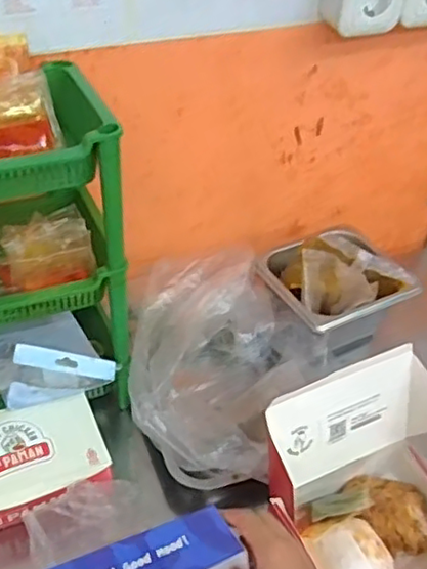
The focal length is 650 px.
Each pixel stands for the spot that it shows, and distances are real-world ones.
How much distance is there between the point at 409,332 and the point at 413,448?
12.58 inches

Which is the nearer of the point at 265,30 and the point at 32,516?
the point at 32,516

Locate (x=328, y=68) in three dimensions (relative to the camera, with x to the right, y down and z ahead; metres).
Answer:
(0.141, -0.265, 0.866)

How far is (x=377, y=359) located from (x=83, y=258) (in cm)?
31.1

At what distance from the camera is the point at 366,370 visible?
0.654m

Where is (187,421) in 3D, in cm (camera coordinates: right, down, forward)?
(-2.9, 15.4, 71.4)

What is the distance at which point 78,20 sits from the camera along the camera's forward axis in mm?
707

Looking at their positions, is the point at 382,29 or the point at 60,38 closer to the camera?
the point at 60,38

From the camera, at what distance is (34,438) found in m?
0.665

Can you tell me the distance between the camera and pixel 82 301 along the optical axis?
0.689 metres

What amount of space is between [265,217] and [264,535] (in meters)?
0.583

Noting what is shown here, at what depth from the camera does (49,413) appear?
687 mm

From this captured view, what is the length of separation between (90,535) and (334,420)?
262 mm

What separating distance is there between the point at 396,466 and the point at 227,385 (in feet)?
0.744

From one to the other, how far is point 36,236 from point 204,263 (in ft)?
0.665

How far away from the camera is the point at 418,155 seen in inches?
41.31

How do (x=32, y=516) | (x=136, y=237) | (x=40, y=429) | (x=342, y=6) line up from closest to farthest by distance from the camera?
1. (x=32, y=516)
2. (x=40, y=429)
3. (x=342, y=6)
4. (x=136, y=237)

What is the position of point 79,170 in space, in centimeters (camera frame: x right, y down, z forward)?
(-12.1, -10.0, 59.4)

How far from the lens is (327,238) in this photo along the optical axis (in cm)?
83.2

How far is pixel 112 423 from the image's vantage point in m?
0.803

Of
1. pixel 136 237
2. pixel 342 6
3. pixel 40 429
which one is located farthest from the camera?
pixel 136 237

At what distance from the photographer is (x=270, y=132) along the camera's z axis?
0.898 metres

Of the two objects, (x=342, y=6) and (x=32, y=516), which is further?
(x=342, y=6)
